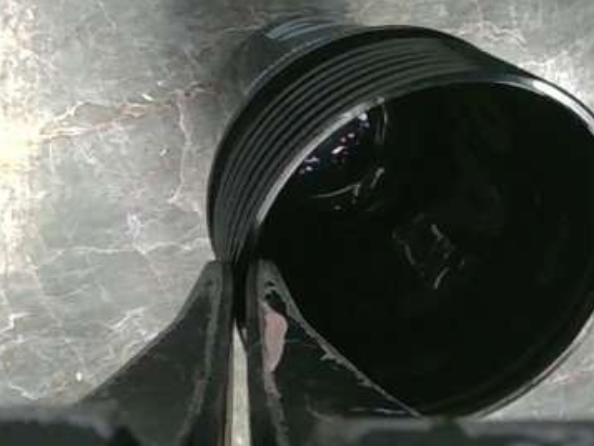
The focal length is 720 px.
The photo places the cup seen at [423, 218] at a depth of 8.3 inches.
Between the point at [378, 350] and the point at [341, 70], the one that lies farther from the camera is the point at [378, 350].
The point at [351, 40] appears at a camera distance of 6.4 inches.
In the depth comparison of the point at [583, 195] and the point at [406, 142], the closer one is the point at [583, 195].
